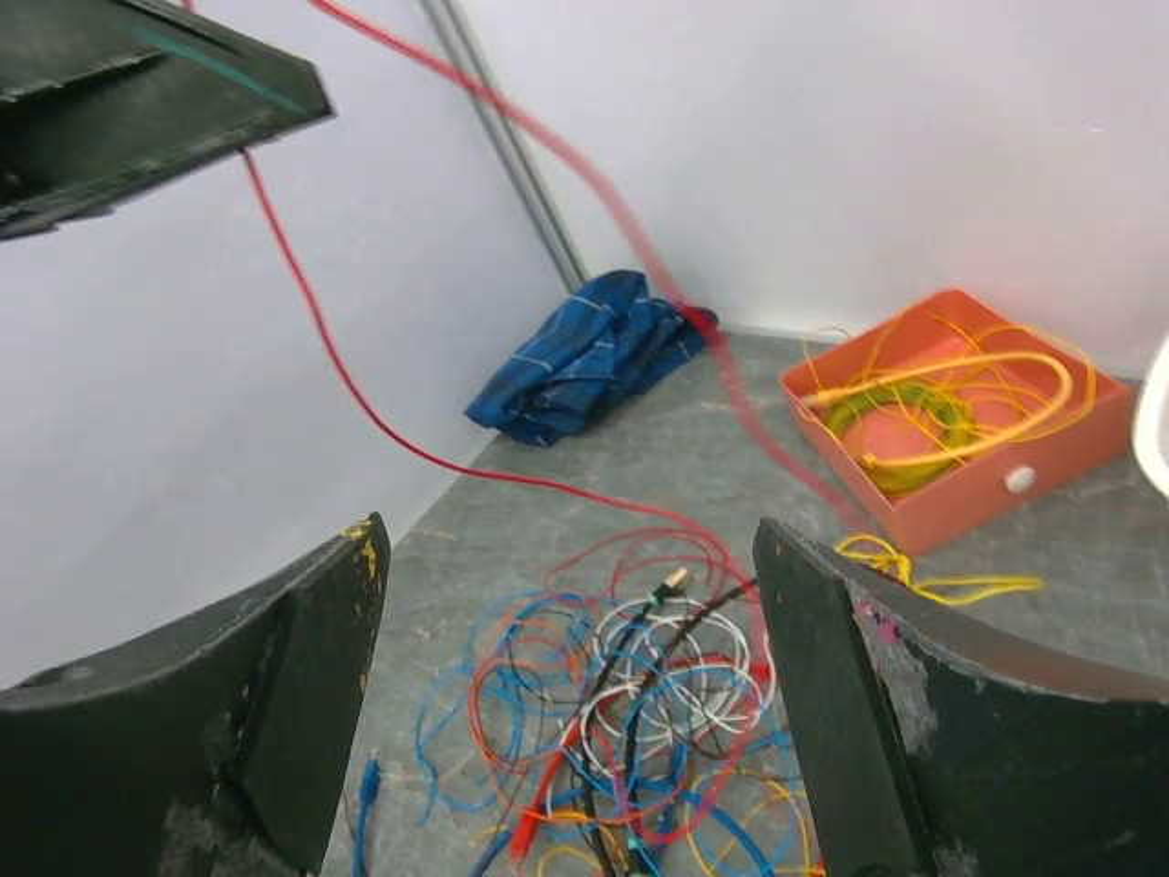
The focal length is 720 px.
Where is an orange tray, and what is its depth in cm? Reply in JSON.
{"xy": [992, 483], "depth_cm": 51.2}
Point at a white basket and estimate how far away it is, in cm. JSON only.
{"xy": [1151, 428], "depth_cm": 44.0}
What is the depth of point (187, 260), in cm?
68.6
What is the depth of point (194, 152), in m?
0.18
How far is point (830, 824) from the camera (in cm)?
10.9
